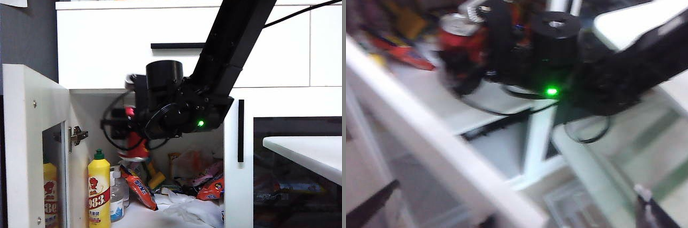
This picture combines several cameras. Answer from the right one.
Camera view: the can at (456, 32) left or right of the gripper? left
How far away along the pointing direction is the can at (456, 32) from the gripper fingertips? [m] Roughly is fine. 0.32
